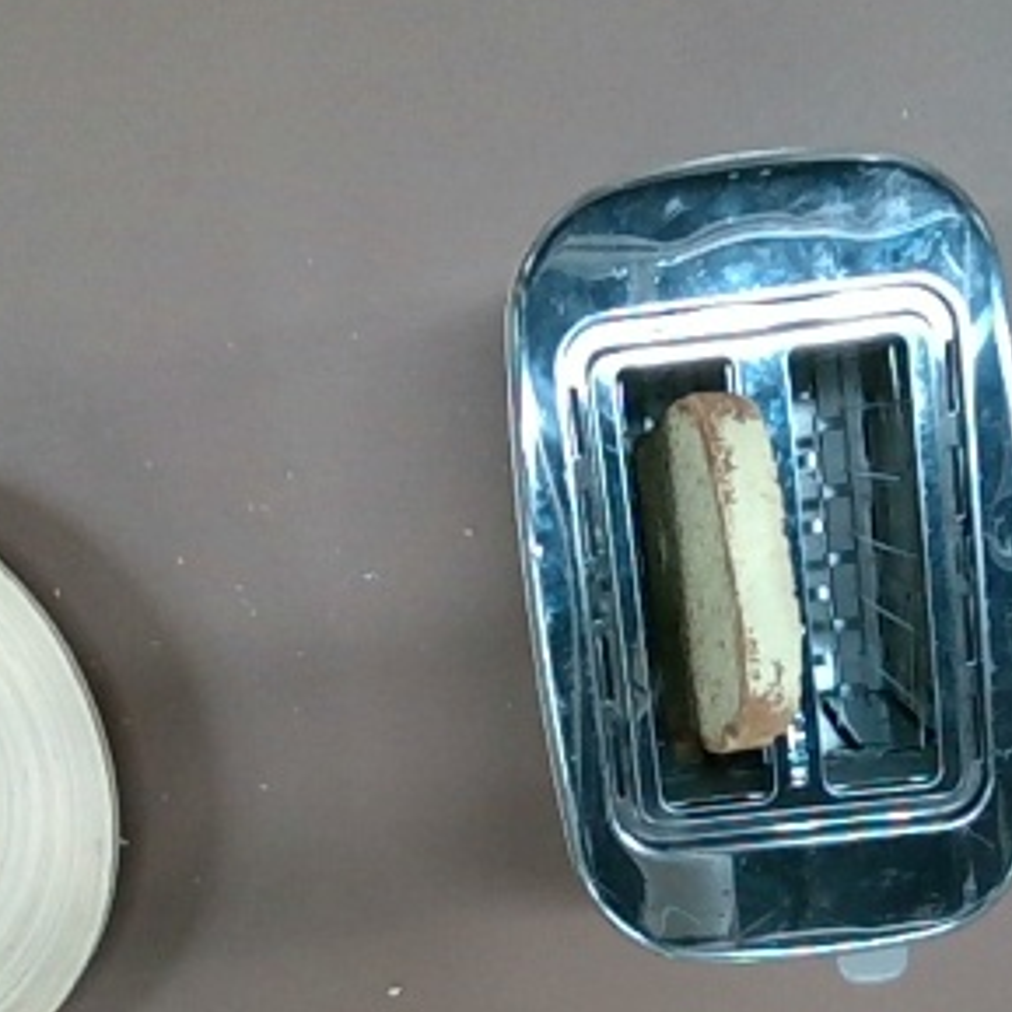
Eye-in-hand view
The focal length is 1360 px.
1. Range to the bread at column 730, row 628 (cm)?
39.5 cm.
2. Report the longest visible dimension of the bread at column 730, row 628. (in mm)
106 mm.
